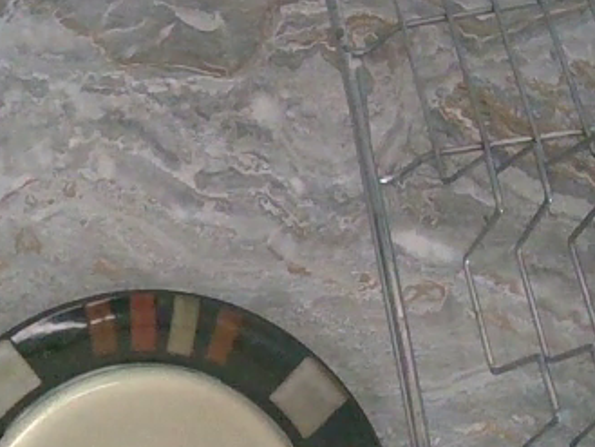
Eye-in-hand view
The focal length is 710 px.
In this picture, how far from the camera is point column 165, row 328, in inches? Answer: 12.8 in
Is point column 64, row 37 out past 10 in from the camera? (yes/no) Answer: yes
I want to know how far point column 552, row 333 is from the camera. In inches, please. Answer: 13.6 in
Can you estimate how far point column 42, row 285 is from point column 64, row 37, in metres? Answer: 0.145 m
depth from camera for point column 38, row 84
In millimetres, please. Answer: 392 mm
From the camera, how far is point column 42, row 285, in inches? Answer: 14.0 in
